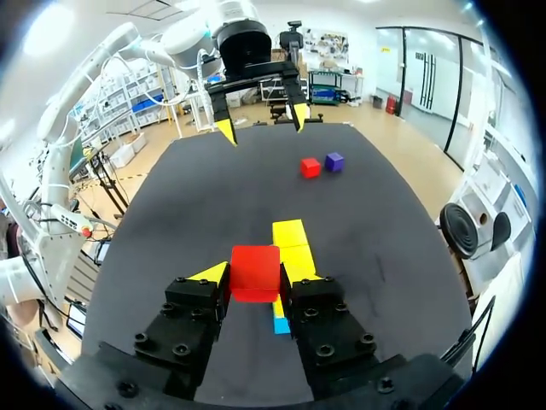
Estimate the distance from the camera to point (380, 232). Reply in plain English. The range from the camera to point (380, 232) is 25.1 centimeters.
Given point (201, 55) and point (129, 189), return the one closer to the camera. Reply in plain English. Looking at point (201, 55) and point (129, 189), what sits nearer the lens is point (201, 55).
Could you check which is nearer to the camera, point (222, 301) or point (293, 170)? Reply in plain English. When point (222, 301) and point (293, 170) are compared by distance to the camera, the closer is point (222, 301).
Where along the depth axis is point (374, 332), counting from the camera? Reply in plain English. In this image, the depth of point (374, 332) is roughly 14.3 centimeters.
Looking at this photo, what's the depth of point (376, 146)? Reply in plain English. The image puts point (376, 146) at a depth of 200.2 centimeters.
